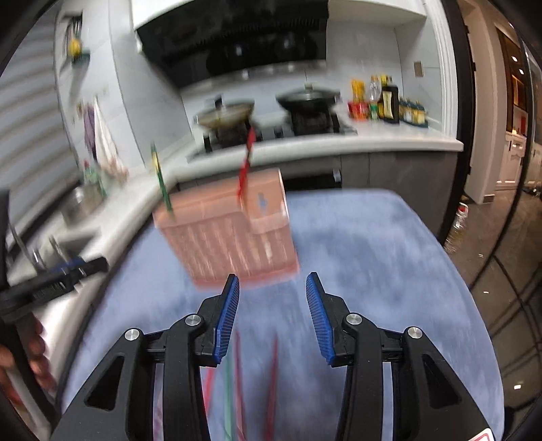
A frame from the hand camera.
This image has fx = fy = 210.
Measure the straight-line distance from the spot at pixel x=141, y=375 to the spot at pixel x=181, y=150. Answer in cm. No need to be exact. about 127 centimeters
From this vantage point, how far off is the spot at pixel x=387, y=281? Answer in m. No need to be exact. about 0.27 meters
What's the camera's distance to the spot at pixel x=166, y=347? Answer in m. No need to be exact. about 0.06 meters
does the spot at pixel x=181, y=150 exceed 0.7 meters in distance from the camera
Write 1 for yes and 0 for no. 1
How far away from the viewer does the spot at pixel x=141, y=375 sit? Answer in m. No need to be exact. about 0.05 meters
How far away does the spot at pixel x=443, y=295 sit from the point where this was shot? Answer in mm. about 215 millimeters
